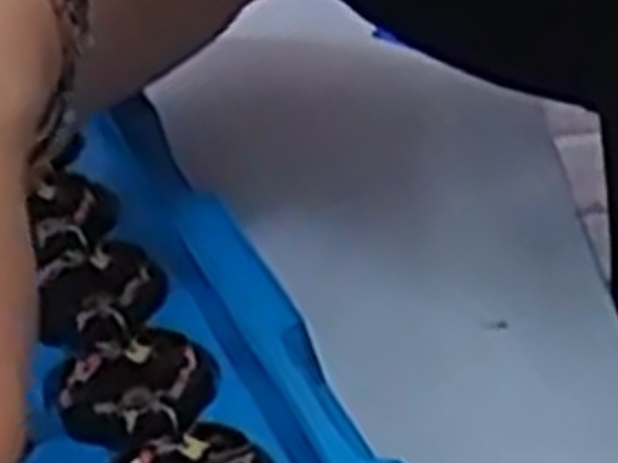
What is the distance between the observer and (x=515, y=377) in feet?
1.138

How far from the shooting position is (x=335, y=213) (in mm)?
410

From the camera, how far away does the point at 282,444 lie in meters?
0.306

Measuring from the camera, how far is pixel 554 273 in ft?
1.236

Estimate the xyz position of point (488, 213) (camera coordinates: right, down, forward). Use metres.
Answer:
(0.048, -0.005, 0.402)

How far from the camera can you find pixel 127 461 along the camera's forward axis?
11.99 inches

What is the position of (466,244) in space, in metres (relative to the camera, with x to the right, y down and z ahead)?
(0.041, 0.003, 0.393)

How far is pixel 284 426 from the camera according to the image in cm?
30.9

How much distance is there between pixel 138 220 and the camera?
37.6 centimetres

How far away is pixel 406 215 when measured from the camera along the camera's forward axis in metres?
0.406

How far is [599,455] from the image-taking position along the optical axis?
322 mm

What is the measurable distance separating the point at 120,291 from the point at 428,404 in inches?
2.97

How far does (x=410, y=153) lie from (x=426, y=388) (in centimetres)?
9.5

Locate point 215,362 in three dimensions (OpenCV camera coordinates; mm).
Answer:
(-20, 28, 331)
